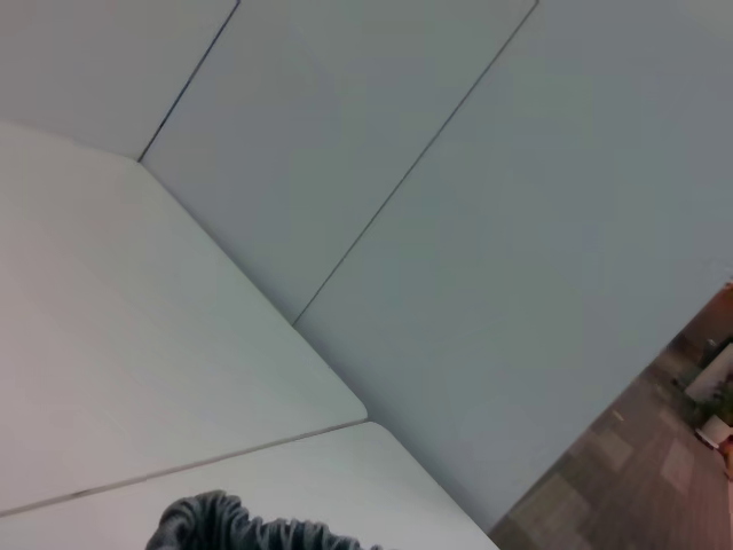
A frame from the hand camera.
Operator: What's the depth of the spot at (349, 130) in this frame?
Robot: The depth is 38.2 inches.
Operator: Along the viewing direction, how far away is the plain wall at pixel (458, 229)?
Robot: The depth is 35.3 inches.
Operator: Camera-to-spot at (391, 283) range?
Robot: The spot at (391, 283) sits about 37.1 inches away.
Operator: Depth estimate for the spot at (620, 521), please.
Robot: Approximately 132.0 inches.
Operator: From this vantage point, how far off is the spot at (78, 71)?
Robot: It's 38.4 inches away.
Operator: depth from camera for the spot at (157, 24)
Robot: Maybe 39.5 inches.
